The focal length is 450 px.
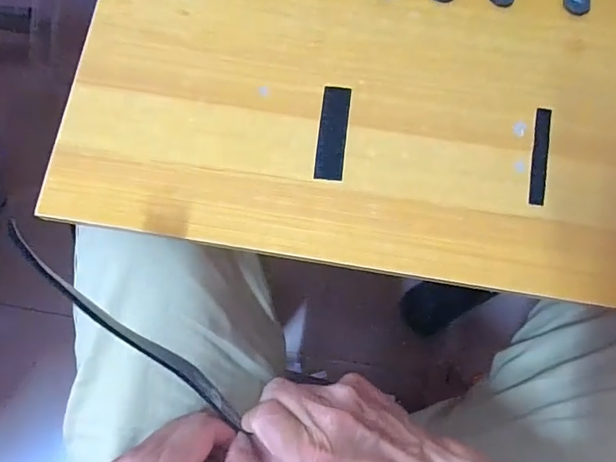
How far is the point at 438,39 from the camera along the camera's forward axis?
0.337 meters

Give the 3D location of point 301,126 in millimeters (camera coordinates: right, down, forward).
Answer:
(-5, -74, 321)

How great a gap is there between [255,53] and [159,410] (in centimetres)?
26.3

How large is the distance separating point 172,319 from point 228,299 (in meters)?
0.051

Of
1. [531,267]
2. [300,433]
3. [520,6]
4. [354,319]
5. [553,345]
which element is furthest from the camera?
[354,319]

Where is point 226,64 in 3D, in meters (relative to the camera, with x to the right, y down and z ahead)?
(-0.060, -0.122, 0.333)

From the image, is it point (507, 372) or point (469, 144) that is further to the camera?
point (507, 372)

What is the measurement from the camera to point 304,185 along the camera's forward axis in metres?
0.312

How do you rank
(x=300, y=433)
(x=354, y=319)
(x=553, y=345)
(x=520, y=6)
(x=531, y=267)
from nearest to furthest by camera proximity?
(x=300, y=433)
(x=531, y=267)
(x=520, y=6)
(x=553, y=345)
(x=354, y=319)

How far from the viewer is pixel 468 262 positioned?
0.305m

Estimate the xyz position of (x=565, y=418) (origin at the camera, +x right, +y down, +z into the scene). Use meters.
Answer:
(0.208, 0.151, 0.367)

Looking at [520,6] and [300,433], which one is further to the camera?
[520,6]

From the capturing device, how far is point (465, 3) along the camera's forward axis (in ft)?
1.111

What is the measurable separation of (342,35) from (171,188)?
6.60 inches

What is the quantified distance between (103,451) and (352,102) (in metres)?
0.297

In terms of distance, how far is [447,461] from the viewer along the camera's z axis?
0.929ft

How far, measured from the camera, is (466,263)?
12.01 inches

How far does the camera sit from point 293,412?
27.4 cm

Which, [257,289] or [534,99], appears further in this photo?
[257,289]

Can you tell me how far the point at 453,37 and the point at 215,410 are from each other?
0.310 m

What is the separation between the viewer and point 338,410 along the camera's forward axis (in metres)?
0.270

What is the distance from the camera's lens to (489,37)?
0.337 m
